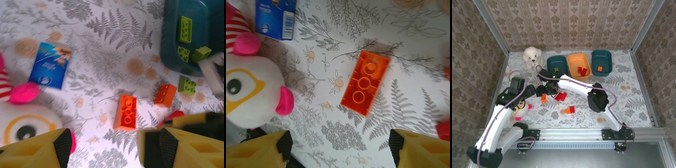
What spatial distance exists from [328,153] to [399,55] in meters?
0.192

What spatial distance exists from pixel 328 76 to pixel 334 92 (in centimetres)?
2.4

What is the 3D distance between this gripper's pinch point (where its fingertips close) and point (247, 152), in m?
0.054

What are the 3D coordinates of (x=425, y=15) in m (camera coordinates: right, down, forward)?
(0.081, -0.065, 0.127)

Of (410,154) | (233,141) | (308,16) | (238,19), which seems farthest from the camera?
(233,141)

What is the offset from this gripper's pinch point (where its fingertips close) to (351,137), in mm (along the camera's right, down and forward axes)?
(18, 43, 108)

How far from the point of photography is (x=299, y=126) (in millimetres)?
249

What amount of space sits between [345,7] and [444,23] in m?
0.101

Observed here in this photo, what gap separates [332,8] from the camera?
0.166m

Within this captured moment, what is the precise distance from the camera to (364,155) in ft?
0.655

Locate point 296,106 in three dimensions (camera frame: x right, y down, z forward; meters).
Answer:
(-0.075, 0.039, 0.240)

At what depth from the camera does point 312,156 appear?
0.834 ft

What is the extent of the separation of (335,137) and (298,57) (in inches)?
5.44

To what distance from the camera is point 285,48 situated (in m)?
0.217

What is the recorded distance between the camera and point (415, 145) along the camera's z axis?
6.6 cm

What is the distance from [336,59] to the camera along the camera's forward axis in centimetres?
18.1

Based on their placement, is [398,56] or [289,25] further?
[289,25]

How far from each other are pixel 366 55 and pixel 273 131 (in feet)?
0.864

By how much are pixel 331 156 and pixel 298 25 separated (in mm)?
215

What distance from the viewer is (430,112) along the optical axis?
0.479 ft

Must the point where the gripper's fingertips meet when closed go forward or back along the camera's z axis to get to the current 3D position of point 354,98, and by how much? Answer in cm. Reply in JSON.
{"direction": "forward", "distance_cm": 5.3}

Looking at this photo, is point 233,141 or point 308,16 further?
point 233,141

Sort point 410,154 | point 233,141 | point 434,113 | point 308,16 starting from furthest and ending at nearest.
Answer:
point 233,141 → point 308,16 → point 434,113 → point 410,154

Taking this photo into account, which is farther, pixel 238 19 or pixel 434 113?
pixel 238 19

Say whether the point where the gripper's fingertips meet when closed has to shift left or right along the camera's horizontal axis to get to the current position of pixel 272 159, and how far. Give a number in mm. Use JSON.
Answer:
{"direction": "left", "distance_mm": 35}

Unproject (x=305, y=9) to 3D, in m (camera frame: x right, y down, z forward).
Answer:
(-0.045, -0.100, 0.184)

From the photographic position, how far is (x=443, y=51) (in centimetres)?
12.8
